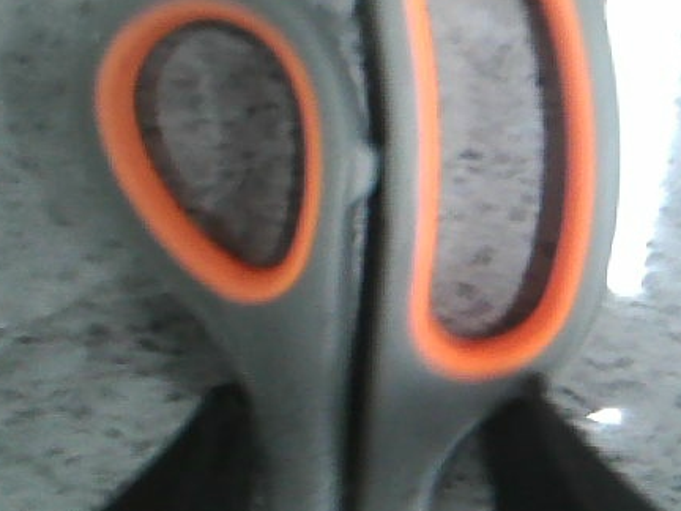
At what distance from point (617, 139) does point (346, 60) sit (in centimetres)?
4.1

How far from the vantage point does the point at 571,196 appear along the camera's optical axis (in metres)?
0.113

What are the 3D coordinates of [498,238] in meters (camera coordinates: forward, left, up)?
(0.119, -0.025, 0.003)

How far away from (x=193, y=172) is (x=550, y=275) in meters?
0.057

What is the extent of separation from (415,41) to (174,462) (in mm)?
62

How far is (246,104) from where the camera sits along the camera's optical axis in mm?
118

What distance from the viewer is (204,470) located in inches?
3.50

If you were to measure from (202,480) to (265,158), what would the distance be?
51mm

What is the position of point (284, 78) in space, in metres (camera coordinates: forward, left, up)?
(0.116, 0.008, 0.027)

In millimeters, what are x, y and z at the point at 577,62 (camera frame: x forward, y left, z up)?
(108, -34, 28)

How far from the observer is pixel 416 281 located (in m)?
0.109

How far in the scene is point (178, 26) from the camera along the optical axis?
11.0 cm

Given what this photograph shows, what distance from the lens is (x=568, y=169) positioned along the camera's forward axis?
0.114 metres

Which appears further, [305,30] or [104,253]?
[104,253]

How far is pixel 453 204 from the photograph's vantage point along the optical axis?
0.389 ft

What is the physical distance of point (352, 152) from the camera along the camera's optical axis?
0.105 meters

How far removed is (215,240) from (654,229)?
6.8cm

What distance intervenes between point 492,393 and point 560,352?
1.2 cm

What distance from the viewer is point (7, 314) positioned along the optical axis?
12.9 cm

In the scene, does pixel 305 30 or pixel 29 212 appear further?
pixel 29 212
